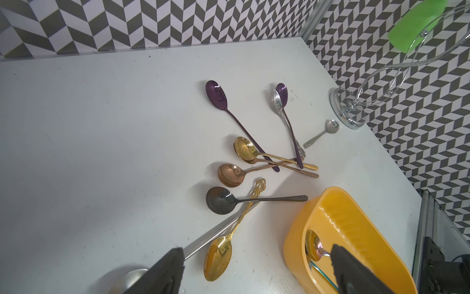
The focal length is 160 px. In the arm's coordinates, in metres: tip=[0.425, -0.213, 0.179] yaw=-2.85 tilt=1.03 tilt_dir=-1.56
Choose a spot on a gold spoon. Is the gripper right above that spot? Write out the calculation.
Gold spoon: at (217, 256)
Where the gripper would land: (197, 251)
Error right in the picture ≈ 0.026 m
Error up in the picture ≈ -0.005 m
Picture right, in the arm's axes = (cos(yaw), sin(yaw)) = (cos(-2.85), sin(-2.85)) = (-0.958, -0.287)
Picture up, in the arm's axes = (-sin(yaw), cos(yaw)) = (0.287, -0.958)
Move = error right × picture right + error up × picture up = 0.026 × (-0.958, -0.287) + (-0.005) × (0.287, -0.958) = (-0.026, -0.003) m
Target = tip + move = (0.425, -0.213) + (-0.026, -0.003) = (0.399, -0.216) m
Distance to move = √((-0.026)² + (-0.003)²) = 0.026 m
Lined up (within 0.02 m)? 0.026 ≥ 0.02, so no
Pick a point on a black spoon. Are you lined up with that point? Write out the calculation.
Black spoon: at (221, 200)
Where the gripper would land: (197, 251)
Error right in the picture ≈ 0.023 m
Error up in the picture ≈ 0.064 m
Picture right, in the arm's axes = (cos(yaw), sin(yaw)) = (cos(-2.85), sin(-2.85)) = (-0.958, -0.287)
Picture up, in the arm's axes = (-sin(yaw), cos(yaw)) = (0.287, -0.958)
Move = error right × picture right + error up × picture up = 0.023 × (-0.958, -0.287) + 0.064 × (0.287, -0.958) = (-0.004, -0.068) m
Target = tip + move = (0.425, -0.213) + (-0.004, -0.068) = (0.421, -0.281) m
Distance to move = √((-0.004)² + (-0.068)²) = 0.068 m
Lined up (within 0.02 m)? 0.068 ≥ 0.02, so no
